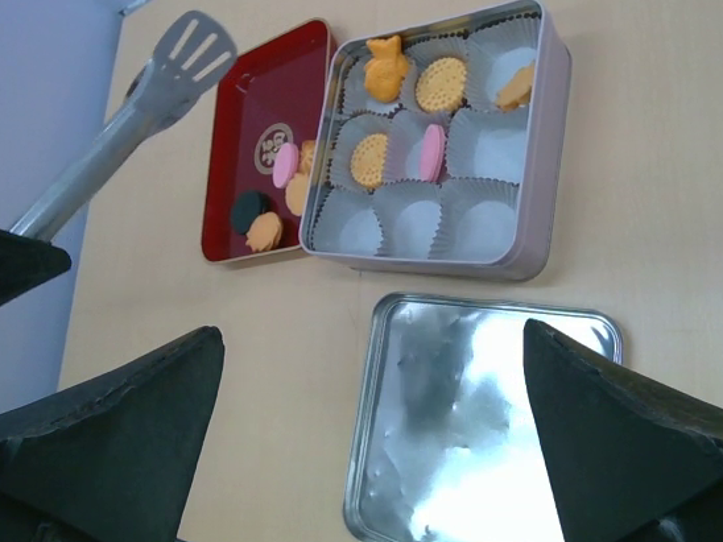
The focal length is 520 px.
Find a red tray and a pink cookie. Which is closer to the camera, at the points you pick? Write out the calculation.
Red tray: at (271, 94), depth ~ 56.4 cm
Pink cookie: at (285, 166), depth ~ 49.2 cm
Compare the depths: 49.2 < 56.4
Closer: pink cookie
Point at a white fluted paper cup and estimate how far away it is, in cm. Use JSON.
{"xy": [487, 141], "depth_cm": 38.8}
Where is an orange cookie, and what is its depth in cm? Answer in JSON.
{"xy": [441, 85], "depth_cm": 41.1}
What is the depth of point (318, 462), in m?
0.430
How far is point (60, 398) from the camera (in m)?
0.093
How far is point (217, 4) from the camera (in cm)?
66.7
